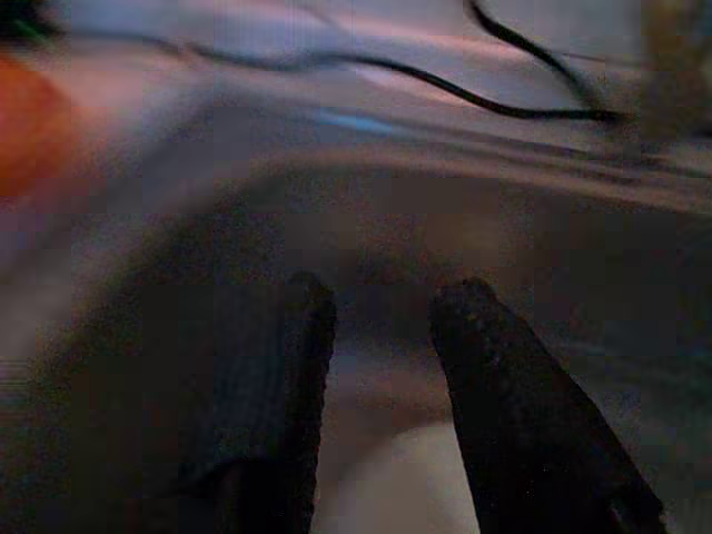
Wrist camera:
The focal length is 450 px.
Q1. is the camera less than 40 centimeters away from the surface at (655, 21)
A1. Yes.

Q2. Could you check which is nearer to the camera, the surface at (514, 454) or the surface at (658, 174)?
A2. surface at (514, 454)

Q3. how much farther is the surface at (159, 259) compared to the surface at (559, 404)
Give it in cm. Roughly is fine.
A3. 10

Q4. i need the depth for the surface at (633, 158)
Give it in cm. Roughly is fine.
A4. 26

Q5. How far does the surface at (514, 454) sit from the surface at (658, 174), in cm? Roughly is fine.
A5. 26

Q6. What's the spatial distance between the surface at (655, 21) and the surface at (633, 158), in cm? Roughly is fine.
A6. 8

